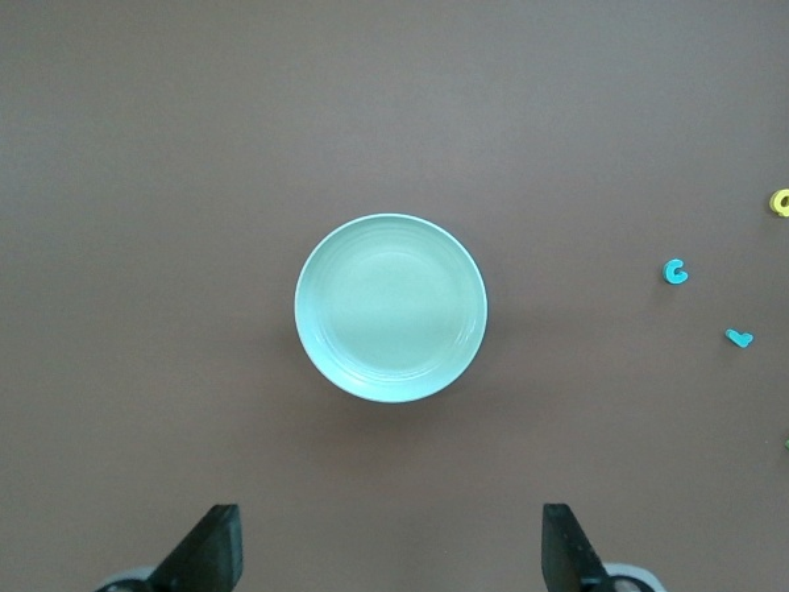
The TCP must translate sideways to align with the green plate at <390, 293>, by 27 millimetres left.
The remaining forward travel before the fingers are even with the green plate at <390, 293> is 382 millimetres.
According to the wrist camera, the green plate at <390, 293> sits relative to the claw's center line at 59 millimetres up.
